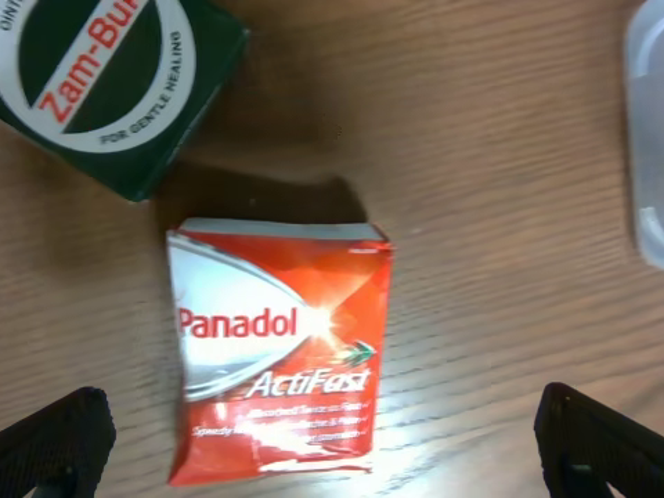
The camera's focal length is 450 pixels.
- Is the green square Zam-Buk box at [94, 76] nearer the camera than the spot at [282, 226] is?
(1) Yes (2) No
- 1
- What's the range from the camera to the red Panadol ActiFast packet at [280, 345]?
(1) 30.5 cm (2) 13.9 cm
- 2
- For this image, determine the depth of the spot at [90, 357].
(1) 30.8 cm (2) 16.2 cm (3) 8.5 cm (4) 58.7 cm
- 2
- Taking 28 cm as the threshold, is the spot at [303, 296] beyond it from the camera?
(1) No (2) Yes
- 1
